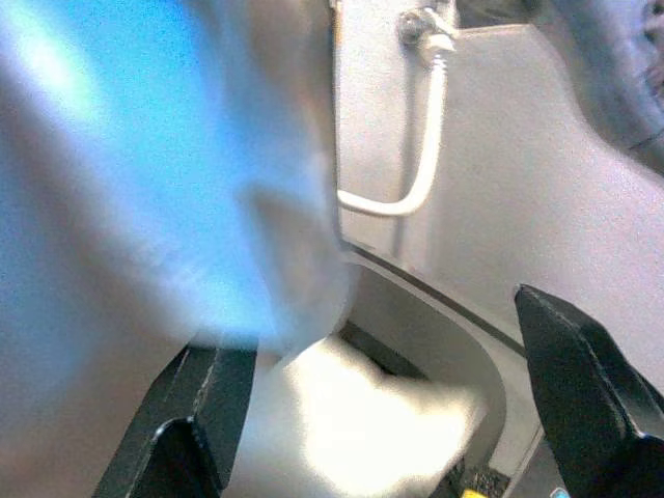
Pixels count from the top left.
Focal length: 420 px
Operator: Compute the norm of the vector from point (x=253, y=368) to point (x=404, y=56). I need it in millimetres. Just the number.
Robot: 653
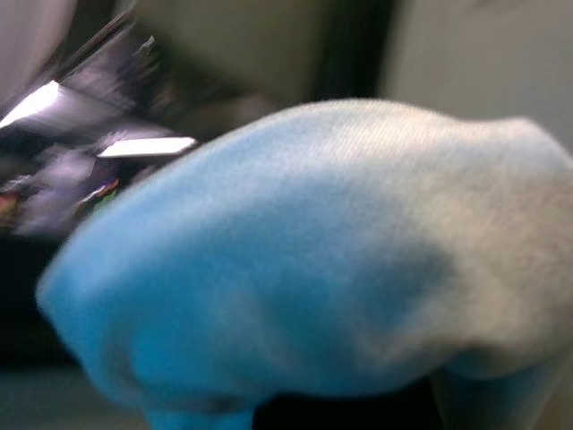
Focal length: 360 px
Operator: Compute the norm of the vector from point (x=332, y=123) to point (x=336, y=140). I need it in millimetres. Just the number.
Robot: 3
